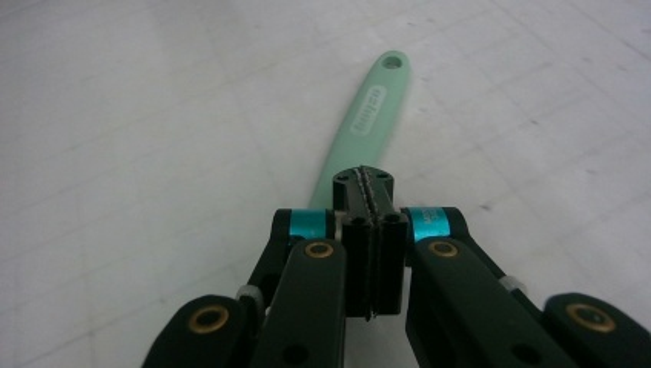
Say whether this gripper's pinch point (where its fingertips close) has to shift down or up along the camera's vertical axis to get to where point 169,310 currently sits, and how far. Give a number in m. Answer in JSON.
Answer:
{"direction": "down", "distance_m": 0.034}

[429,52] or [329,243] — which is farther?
[429,52]

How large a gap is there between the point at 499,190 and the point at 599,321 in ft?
0.222

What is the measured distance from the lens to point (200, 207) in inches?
4.77

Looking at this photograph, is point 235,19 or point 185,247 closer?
point 185,247

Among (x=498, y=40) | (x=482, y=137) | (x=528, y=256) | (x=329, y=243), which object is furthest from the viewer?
(x=498, y=40)

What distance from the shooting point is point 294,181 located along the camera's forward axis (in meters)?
0.122

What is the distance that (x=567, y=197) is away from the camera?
10.8cm

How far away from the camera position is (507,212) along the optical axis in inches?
4.24

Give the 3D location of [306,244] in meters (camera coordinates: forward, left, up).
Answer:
(0.067, 0.004, -0.012)

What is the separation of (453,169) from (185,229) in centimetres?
9.7

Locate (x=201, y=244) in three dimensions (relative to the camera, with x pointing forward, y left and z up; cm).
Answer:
(11.4, 4.2, -2.1)

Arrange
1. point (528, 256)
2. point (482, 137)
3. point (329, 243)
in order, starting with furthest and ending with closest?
point (482, 137) → point (528, 256) → point (329, 243)

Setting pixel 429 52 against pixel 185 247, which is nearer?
pixel 185 247

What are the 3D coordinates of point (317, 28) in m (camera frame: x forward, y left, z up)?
(0.159, 0.004, 0.074)

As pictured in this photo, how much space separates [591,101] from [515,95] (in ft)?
0.087

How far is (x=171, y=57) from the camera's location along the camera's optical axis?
16.2cm

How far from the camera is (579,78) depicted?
0.129 meters

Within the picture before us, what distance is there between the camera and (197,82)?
0.498ft

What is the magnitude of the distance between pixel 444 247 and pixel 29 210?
0.153 m

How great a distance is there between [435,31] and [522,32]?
3.7cm

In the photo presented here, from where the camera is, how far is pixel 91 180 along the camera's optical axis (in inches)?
5.23

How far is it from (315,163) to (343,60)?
54mm

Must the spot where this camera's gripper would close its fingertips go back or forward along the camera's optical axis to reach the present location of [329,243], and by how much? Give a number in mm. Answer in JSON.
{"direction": "back", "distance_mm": 45}

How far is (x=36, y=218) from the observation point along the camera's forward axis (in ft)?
0.419

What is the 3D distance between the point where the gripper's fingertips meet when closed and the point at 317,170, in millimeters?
19

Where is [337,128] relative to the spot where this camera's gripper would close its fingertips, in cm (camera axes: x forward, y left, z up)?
(1.8, 0.4, 2.8)
